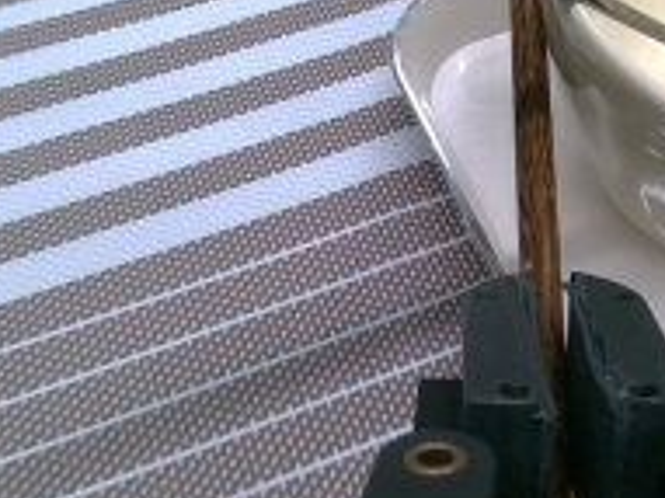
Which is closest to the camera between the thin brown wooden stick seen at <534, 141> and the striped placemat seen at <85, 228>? thin brown wooden stick
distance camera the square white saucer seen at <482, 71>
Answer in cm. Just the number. 20.1
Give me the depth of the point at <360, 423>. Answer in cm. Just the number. 15.6
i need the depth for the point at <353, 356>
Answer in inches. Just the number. 6.5
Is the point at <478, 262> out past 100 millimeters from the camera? Yes
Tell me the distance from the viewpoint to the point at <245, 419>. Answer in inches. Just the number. 6.3
